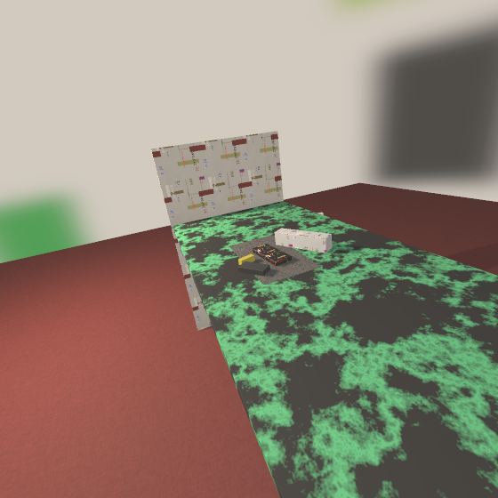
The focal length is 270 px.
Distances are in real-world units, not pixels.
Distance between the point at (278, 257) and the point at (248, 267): 14 cm
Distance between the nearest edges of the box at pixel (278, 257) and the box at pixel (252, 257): 4 cm
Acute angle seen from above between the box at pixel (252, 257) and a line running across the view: 36 degrees
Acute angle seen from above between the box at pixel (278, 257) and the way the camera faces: 25 degrees
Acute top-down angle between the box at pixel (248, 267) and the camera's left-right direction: 32 degrees
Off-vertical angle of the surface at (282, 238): 0 degrees
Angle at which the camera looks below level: 23 degrees
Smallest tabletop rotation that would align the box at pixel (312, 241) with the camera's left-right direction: 39 degrees
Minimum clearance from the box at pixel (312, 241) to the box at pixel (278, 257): 5 cm
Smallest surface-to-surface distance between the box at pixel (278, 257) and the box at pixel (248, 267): 4 cm
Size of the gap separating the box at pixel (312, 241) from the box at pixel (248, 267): 23 cm
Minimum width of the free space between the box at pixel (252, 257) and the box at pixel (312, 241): 18 cm
